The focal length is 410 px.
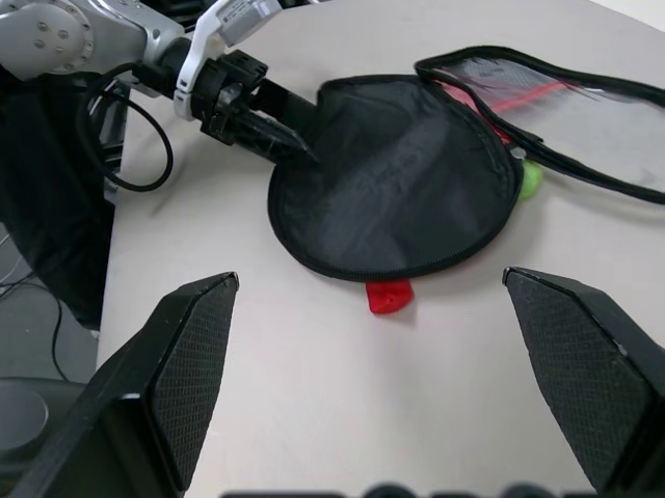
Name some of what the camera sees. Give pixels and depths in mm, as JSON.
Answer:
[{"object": "green pull tag", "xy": [530, 180], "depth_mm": 288}]

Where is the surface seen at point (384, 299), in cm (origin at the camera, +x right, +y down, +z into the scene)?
(3.5, 3.0, 24.6)

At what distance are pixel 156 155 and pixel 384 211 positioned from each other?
229mm

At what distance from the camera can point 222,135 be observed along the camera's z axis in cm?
31.0

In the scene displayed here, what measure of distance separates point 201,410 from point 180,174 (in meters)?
0.305

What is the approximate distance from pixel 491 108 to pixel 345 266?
0.679ft

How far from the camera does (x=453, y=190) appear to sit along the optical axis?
0.279m

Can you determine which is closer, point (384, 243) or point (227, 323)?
point (227, 323)

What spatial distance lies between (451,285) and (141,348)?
0.697 feet

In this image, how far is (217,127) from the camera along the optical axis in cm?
30.3

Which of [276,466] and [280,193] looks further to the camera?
[280,193]

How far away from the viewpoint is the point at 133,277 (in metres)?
0.286

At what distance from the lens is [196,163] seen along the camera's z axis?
356mm

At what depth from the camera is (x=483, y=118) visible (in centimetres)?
31.9

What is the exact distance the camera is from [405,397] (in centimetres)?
21.0

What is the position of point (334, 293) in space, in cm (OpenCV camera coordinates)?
(0.4, 2.8, 25.7)

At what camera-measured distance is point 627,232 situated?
0.842ft

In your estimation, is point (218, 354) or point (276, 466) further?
point (276, 466)
